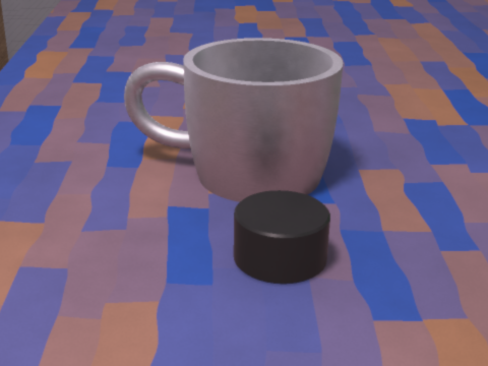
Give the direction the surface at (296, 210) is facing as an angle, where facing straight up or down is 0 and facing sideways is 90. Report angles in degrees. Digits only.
0
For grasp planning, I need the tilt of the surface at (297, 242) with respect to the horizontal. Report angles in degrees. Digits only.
89
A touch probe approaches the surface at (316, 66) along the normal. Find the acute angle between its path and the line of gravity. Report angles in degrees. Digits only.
89
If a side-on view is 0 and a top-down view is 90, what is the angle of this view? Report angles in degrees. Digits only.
27
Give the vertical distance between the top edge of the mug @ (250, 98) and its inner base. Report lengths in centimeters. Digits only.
6
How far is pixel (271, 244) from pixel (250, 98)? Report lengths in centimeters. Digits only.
8
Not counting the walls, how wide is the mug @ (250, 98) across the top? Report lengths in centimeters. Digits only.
7
